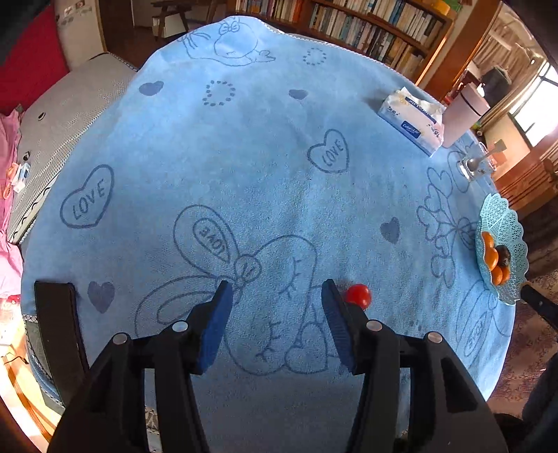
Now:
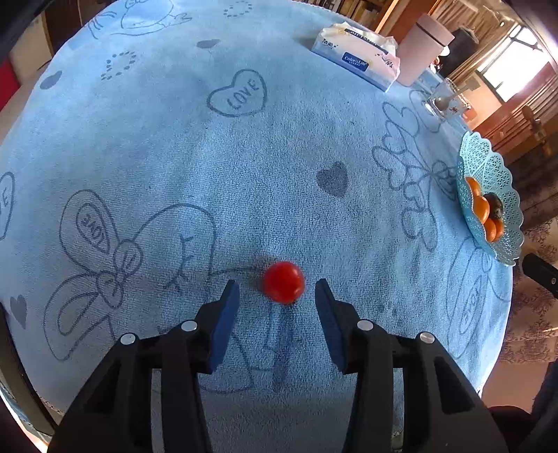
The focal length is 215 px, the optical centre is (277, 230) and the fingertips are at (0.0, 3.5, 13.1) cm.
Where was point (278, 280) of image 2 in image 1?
[356, 296]
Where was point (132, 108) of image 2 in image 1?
[240, 143]
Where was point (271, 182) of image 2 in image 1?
[353, 228]
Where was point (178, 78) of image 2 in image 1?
[278, 125]
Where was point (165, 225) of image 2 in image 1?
[281, 249]
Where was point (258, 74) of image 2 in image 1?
[342, 135]
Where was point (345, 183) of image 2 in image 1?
[397, 234]
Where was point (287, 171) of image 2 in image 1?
[363, 222]
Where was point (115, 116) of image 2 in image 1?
[225, 147]
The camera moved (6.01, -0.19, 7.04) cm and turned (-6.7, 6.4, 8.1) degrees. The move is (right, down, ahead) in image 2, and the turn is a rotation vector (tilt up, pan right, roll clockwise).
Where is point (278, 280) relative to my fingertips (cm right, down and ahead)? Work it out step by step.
Same point in image 1: (356, 296)
Lens distortion: too large to triangulate
Estimated depth ≈ 13.0 cm
Right of the camera = (x - centre x) · depth / focal length = (278 - 277) · 13.0 / 215 = 0.1 cm
Down from the camera = (y - centre y) · depth / focal length = (280 - 230) · 13.0 / 215 = 3.0 cm
From the fingertips = (right, down, depth) - fingertips = (0.1, 3.0, 13.0) - (0.0, 3.5, 13.1) = (0.1, -0.5, -0.1) cm
Between the fingers? yes
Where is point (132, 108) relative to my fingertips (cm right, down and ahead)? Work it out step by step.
Same point in image 1: (240, 143)
Lens distortion: too large to triangulate
Estimated depth ≈ 14.9 cm
Right of the camera ≈ -14.1 cm
Down from the camera ≈ -11.9 cm
From the fingertips = (right, down, depth) - fingertips = (-14.1, -11.9, 14.9) - (0.0, 3.5, 13.1) = (-14.1, -15.4, 1.8) cm
Between the fingers? no
